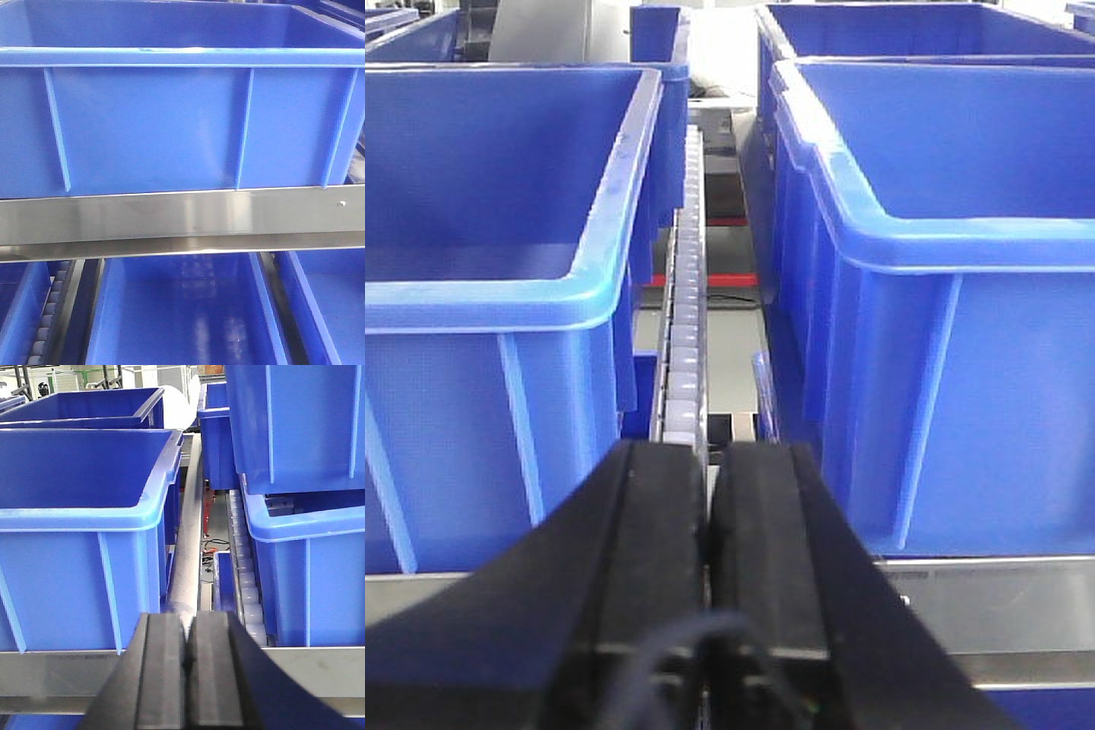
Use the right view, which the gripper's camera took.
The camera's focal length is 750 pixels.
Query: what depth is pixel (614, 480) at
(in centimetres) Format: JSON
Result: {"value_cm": 10.0}
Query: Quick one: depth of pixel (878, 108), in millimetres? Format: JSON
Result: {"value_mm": 578}
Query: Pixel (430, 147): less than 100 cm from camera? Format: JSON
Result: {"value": true}
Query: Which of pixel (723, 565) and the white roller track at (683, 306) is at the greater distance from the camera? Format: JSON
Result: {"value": "white roller track at (683, 306)"}
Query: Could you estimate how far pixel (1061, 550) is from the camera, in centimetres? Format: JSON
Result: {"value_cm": 38.4}
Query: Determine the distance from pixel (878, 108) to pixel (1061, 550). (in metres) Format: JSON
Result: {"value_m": 0.351}
